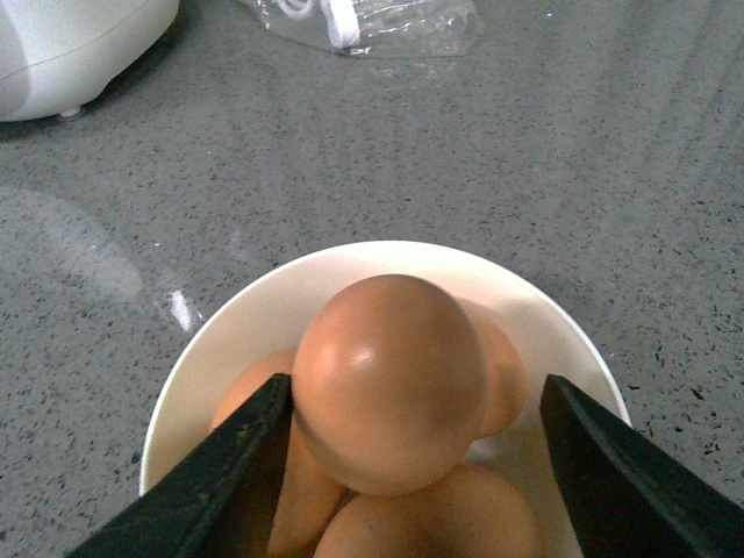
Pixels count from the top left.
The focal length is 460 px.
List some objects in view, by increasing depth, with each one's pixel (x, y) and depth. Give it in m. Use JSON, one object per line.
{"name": "brown egg", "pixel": [391, 380], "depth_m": 0.086}
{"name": "brown egg", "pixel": [472, 512], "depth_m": 0.102}
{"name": "brown egg", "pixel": [308, 499], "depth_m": 0.109}
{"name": "brown egg", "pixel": [508, 392], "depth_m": 0.127}
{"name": "white bowl", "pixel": [272, 313], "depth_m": 0.140}
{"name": "white plastic appliance", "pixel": [57, 56], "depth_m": 0.256}
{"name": "clear plastic bag", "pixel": [356, 28], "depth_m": 0.314}

